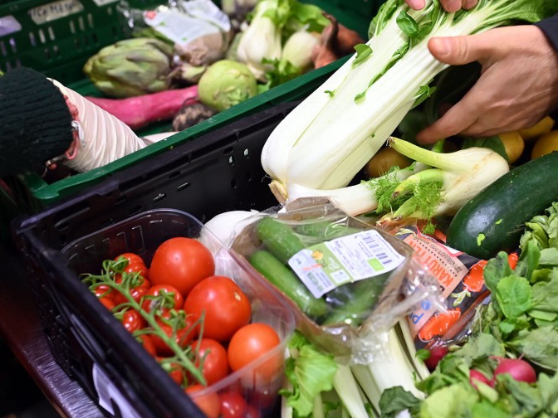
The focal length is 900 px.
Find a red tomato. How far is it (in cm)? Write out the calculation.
Pixel: (219, 307)
Edge pixels: (198, 283), (239, 328)
Apparent size = √((239 - 198)² + (328 - 283)²) = 61 px
Actual size ≈ 5.2 cm
Distance from the camera = focal length · actual size / apparent size = 900 · 5.2 / 61 = 76.7 cm
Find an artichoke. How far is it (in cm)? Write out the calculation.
Pixel: (130, 67)
Edge pixels: (85, 75), (171, 61)
Apparent size = √((171 - 85)² + (75 - 61)²) = 87 px
Actual size ≈ 12.0 cm
Distance from the camera = focal length · actual size / apparent size = 900 · 12.0 / 87 = 124.1 cm
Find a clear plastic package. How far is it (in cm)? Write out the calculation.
Pixel: (336, 274)
Edge pixels: (253, 221), (401, 317)
Apparent size = √((401 - 253)² + (317 - 221)²) = 176 px
Actual size ≈ 15.5 cm
Distance from the camera = focal length · actual size / apparent size = 900 · 15.5 / 176 = 79.3 cm
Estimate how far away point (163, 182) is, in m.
0.89
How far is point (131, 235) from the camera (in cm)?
86.3
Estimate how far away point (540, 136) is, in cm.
107.6
